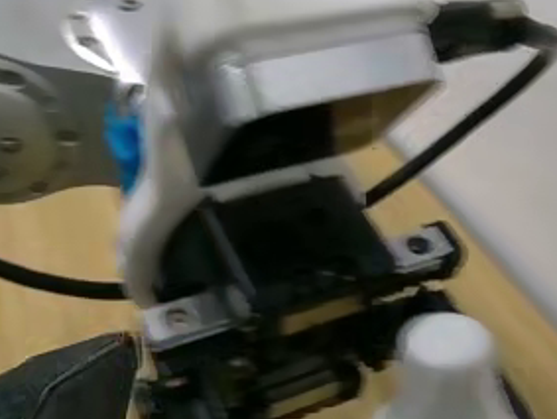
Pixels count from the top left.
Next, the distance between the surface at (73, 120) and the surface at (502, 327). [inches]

10.7 inches.

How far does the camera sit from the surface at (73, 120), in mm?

231 millimetres.

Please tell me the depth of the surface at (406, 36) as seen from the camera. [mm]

136 millimetres.

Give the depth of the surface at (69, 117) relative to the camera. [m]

0.230 metres.

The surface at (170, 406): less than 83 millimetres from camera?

No.

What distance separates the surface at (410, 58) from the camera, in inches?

5.3 inches.

